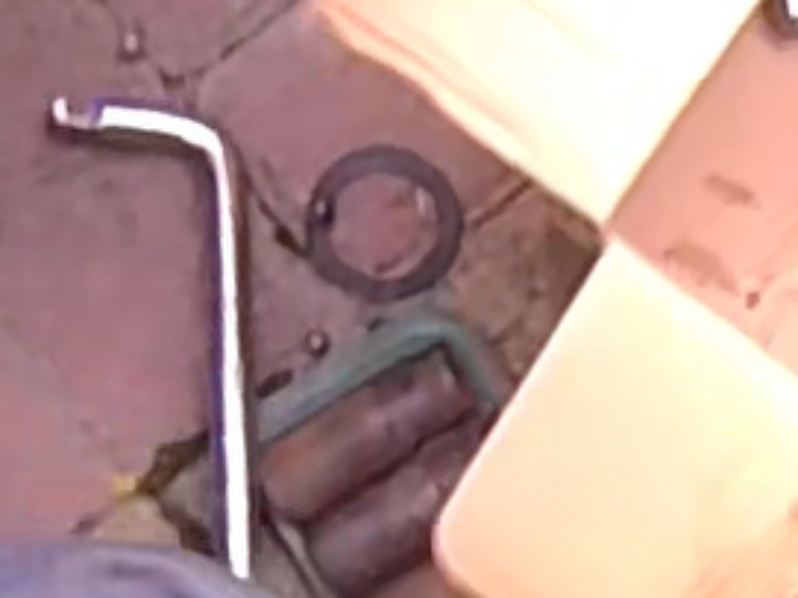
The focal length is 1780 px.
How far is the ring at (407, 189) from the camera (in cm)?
62.5
